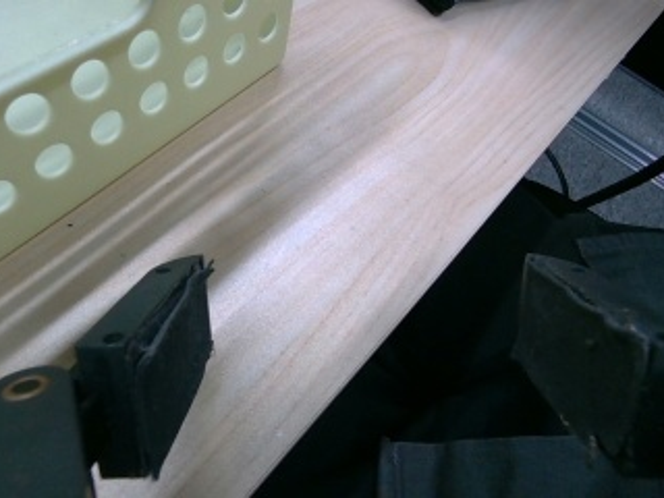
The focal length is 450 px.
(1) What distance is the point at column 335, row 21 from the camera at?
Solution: 0.183 m.
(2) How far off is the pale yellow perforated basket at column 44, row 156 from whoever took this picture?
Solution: 0.102 m.
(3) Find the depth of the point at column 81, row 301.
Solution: 0.113 m.
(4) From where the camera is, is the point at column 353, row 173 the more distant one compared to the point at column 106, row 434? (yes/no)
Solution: Yes.
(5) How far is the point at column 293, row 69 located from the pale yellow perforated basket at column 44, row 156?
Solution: 0.094 m.
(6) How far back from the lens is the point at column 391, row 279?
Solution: 0.132 m.
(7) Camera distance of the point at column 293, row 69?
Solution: 0.166 m.
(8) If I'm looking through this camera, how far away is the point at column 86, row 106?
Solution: 0.102 m.
